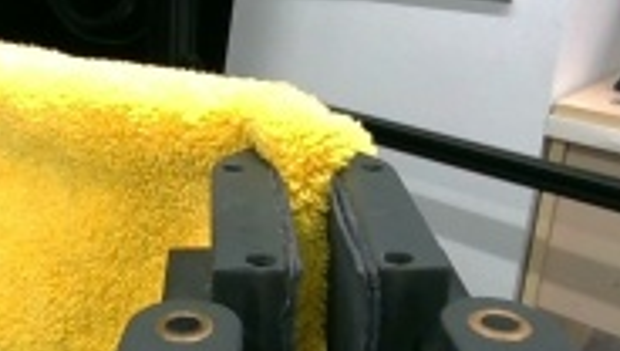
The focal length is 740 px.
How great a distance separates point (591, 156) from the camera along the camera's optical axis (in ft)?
4.493

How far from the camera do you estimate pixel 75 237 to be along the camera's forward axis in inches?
6.26

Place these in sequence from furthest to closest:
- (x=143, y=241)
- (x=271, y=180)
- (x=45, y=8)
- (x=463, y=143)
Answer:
(x=45, y=8) > (x=463, y=143) > (x=143, y=241) > (x=271, y=180)

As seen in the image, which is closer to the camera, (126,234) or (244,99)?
(244,99)

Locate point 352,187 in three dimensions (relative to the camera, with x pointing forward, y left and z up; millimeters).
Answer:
(98, -5, -2)

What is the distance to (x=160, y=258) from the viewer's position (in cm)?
14.9

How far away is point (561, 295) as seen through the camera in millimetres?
1503

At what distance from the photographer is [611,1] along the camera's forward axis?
1.520 m

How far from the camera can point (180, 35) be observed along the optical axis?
4.856 ft

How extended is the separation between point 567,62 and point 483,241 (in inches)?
15.22

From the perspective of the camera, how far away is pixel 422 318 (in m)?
0.079

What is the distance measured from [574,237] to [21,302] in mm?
1418

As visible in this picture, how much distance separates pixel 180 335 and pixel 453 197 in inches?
59.55

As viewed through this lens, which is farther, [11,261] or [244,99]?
[11,261]

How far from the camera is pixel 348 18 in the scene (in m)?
1.593

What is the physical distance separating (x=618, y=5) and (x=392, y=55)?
463 millimetres

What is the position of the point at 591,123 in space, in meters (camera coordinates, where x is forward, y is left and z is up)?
(1.340, -0.488, 0.092)

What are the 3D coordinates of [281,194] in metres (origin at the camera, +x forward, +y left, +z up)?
(0.097, 0.004, -0.002)

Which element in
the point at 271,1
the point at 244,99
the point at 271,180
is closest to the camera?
the point at 271,180

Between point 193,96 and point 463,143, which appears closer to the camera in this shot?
point 193,96

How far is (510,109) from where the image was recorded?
1424mm

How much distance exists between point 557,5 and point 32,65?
1303mm

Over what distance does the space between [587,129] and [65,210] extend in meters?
1.307
